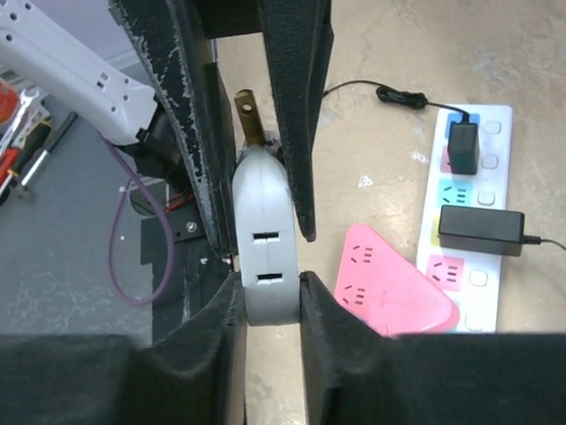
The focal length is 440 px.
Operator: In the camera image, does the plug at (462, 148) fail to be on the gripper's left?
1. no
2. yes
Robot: 2.
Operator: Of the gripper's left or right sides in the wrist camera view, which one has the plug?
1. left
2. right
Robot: 2.
